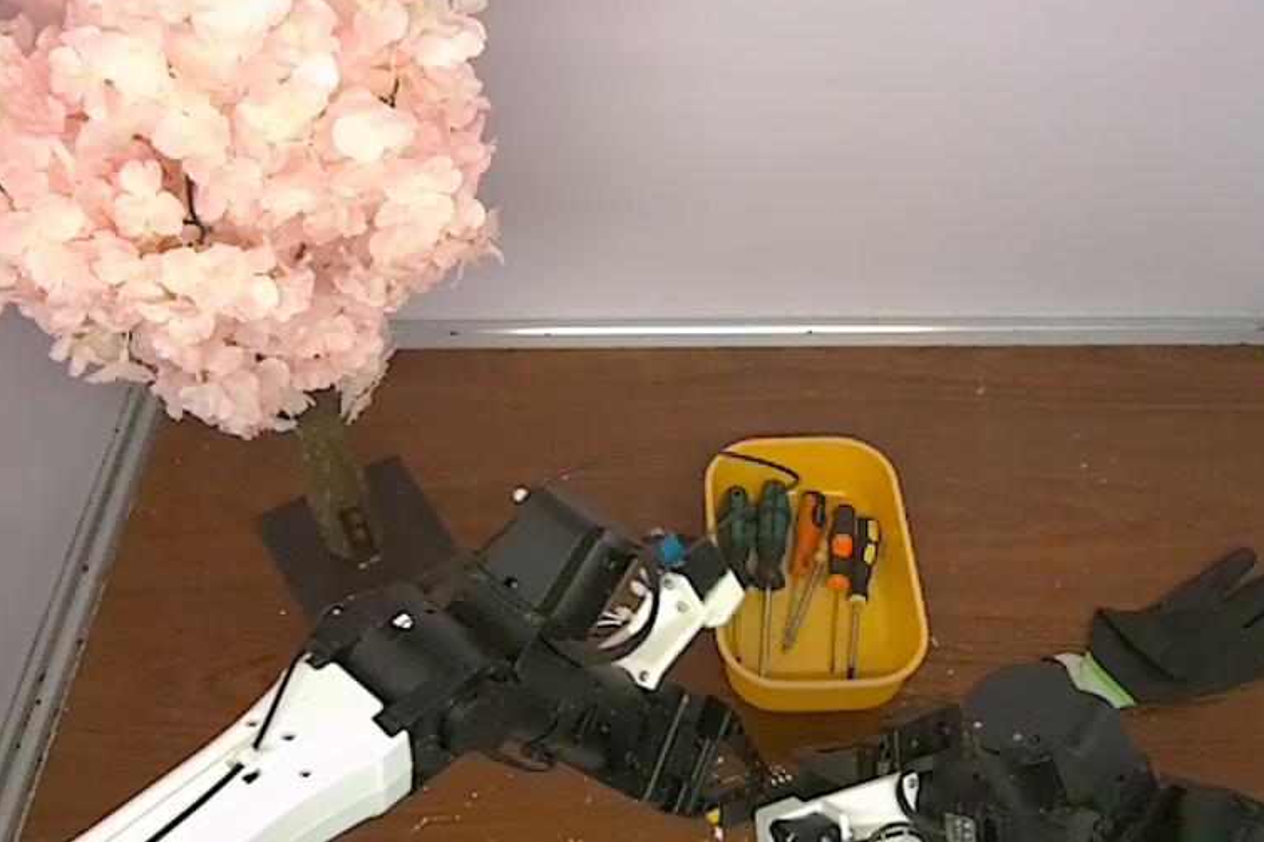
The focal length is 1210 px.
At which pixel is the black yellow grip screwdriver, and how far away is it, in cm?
(868, 533), 104.1 cm
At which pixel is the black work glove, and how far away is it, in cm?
(1229, 623), 100.2 cm
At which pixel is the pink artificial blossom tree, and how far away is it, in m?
(193, 116), 0.591 m
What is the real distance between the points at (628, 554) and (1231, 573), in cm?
66.3
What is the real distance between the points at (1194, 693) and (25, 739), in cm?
95.3
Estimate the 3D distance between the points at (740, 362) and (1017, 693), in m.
0.665
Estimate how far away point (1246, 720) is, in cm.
96.8
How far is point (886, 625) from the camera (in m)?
1.008
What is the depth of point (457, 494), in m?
1.109
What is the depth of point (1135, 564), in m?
1.059
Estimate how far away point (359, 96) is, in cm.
59.6
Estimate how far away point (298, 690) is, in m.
0.519
